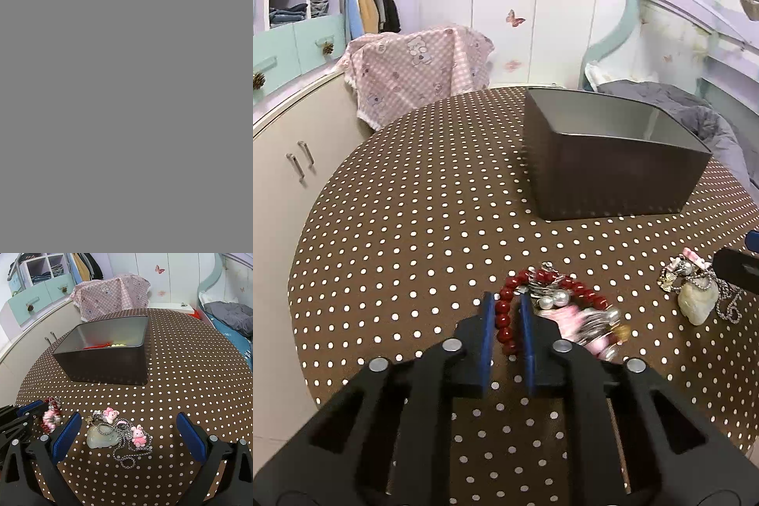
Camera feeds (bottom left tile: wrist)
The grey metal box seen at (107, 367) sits 155 mm from the camera.
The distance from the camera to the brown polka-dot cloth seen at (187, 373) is 168 mm.
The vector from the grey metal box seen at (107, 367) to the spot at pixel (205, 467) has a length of 146 mm.
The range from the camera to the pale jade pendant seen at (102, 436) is 126 mm.
